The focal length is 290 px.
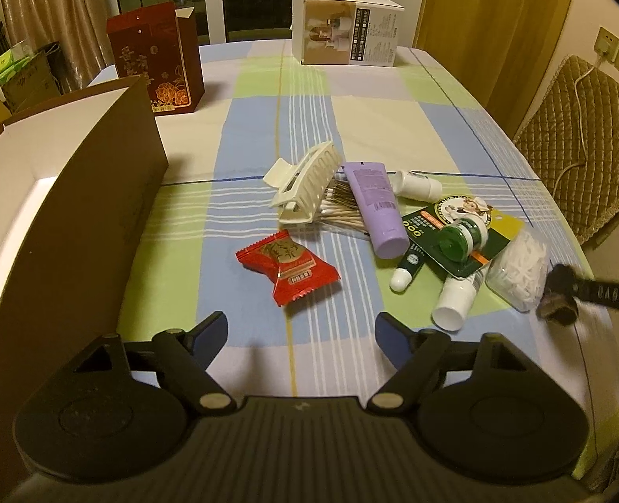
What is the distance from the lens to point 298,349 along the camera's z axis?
0.672 ft

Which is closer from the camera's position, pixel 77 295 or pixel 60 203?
pixel 60 203

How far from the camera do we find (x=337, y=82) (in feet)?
1.395

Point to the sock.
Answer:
(561,304)

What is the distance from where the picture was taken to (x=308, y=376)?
0.194 m

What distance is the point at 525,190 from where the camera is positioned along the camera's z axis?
32.3 centimetres

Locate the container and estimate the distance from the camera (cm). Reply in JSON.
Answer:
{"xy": [91, 229], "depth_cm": 16.6}

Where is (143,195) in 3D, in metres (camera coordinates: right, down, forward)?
(-0.161, -0.054, 0.249)

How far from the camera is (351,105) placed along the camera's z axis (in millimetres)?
386

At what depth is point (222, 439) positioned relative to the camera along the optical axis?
0.156 ft

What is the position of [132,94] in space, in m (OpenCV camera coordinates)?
(-0.155, -0.137, 0.196)

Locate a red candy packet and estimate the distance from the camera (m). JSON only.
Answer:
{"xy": [289, 267], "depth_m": 0.206}

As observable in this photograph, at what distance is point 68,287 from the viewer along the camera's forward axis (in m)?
0.139

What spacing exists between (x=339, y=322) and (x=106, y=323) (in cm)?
18.3

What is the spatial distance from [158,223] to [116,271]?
71mm

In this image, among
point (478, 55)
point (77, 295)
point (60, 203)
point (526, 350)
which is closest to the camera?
point (60, 203)

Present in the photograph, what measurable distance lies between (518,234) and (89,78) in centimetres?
176.5

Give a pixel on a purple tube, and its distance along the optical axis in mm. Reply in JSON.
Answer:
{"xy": [377, 208], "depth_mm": 232}

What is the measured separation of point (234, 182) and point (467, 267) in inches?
9.32

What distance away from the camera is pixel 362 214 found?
0.801ft

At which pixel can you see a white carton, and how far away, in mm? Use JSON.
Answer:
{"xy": [343, 31], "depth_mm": 407}

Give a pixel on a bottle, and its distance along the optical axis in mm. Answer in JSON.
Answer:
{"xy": [454, 234], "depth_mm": 215}

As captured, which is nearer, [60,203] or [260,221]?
[60,203]
